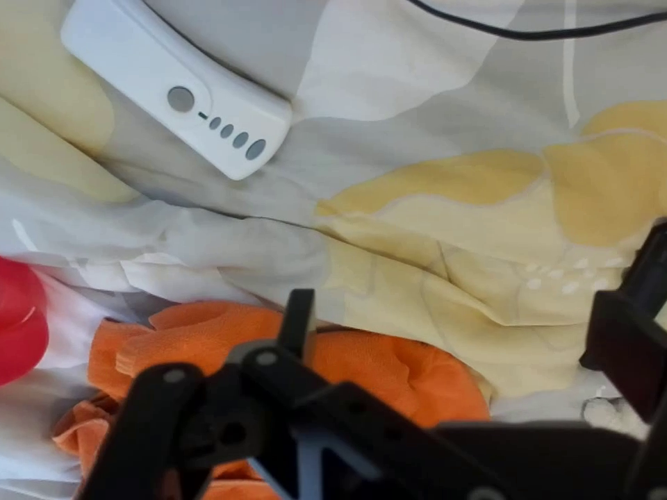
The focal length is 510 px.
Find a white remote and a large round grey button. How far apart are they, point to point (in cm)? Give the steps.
White remote: at (135, 66), depth ≈ 28.1 cm
Large round grey button: at (180, 98), depth ≈ 29.1 cm
Offset across the image ≈ 2.6 cm
Depth offset = 29.1 − 28.1 = 1.0 cm
Straight-line distance = √(offset across the image² + depth offset²) = √(2.6² + 1.0²) = 2.8 cm
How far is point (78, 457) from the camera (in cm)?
47.5
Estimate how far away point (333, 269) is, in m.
0.386
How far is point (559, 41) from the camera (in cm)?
29.4
